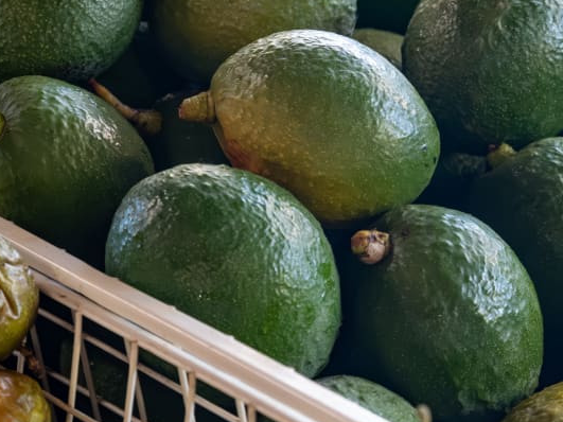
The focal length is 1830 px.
- the avocado stem at (130, 112) distance to camera: 0.787 meters
- the smooth green fruit at (323, 121) camera range: 0.726 meters
- point (277, 153) distance to camera: 0.727 meters
- point (499, 110) camera depth: 0.785 meters
- depth at point (153, 251): 0.691 meters
